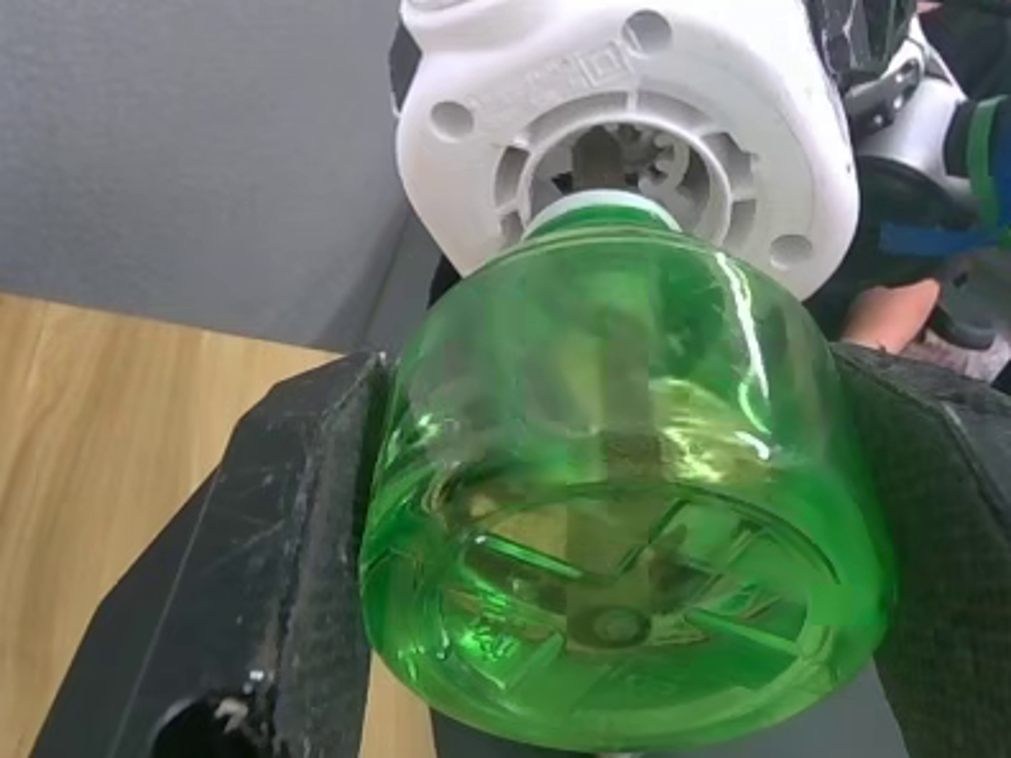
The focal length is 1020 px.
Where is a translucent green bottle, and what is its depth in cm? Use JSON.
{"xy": [624, 552], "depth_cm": 8.0}
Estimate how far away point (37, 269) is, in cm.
69.4
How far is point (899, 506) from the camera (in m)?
0.08
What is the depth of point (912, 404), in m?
0.08
